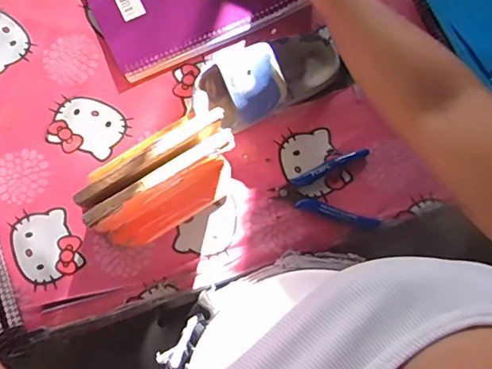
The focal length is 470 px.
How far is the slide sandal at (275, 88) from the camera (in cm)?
52.5
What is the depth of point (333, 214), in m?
0.512
